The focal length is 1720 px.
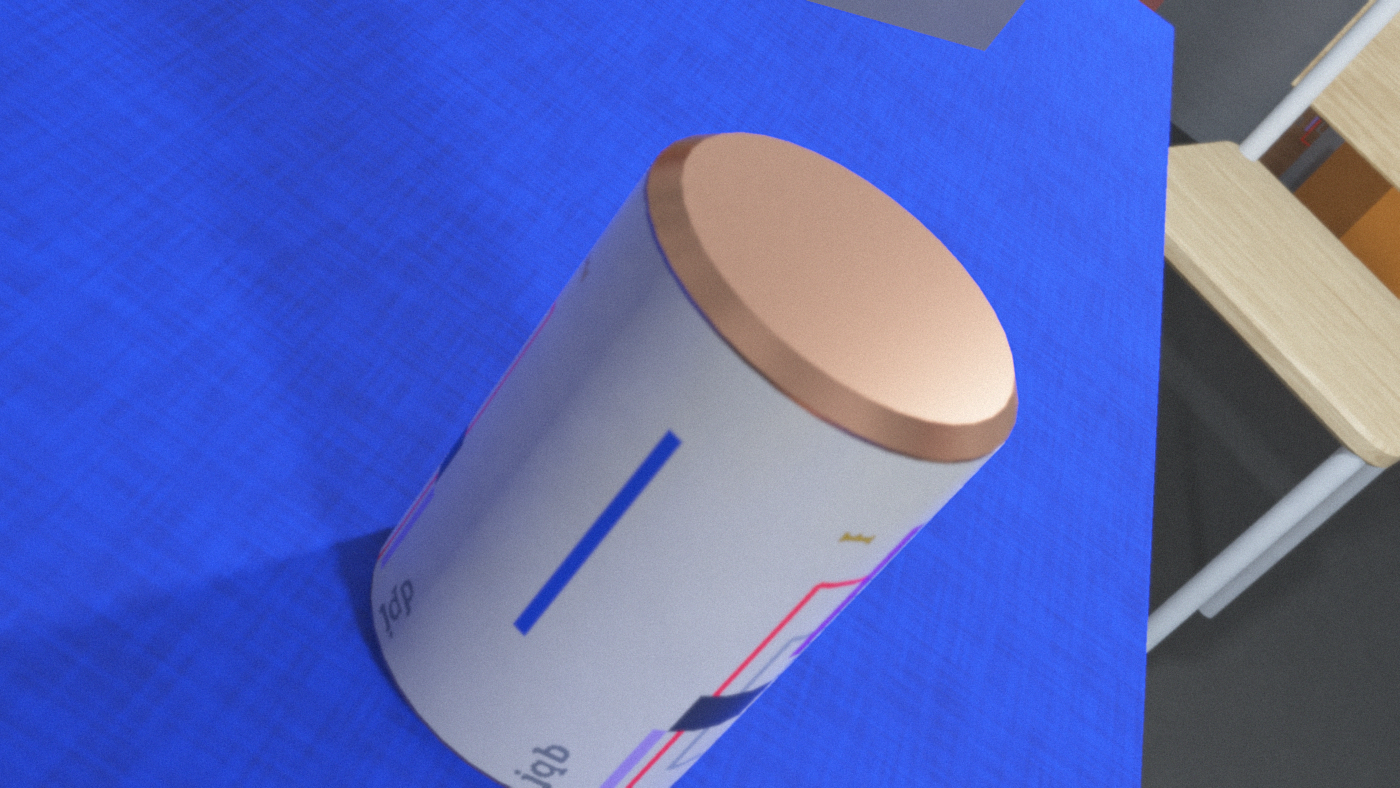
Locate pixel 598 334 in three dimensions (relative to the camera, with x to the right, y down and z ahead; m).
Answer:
(-0.016, -0.009, 0.273)

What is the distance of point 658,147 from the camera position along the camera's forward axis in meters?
0.517

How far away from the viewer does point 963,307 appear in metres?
0.296

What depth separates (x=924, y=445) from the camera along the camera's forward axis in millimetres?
263

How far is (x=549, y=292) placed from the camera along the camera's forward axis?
0.433 metres

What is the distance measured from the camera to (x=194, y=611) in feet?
0.997

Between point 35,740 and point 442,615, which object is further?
point 442,615

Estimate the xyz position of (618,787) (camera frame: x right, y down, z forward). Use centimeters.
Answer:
(-1.5, 7.2, 31.3)

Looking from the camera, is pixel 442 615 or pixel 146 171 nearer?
pixel 442 615

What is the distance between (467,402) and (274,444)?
0.054 meters

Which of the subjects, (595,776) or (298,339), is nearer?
(595,776)

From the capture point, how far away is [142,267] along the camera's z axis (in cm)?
35.7

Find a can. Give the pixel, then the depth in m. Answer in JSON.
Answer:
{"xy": [689, 468], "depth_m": 0.266}

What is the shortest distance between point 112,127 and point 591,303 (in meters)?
0.161

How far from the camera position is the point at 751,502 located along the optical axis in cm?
26.6

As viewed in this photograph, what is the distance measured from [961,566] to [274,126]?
0.676 feet

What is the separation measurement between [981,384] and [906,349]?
0.015 metres

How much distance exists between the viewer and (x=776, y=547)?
0.891ft
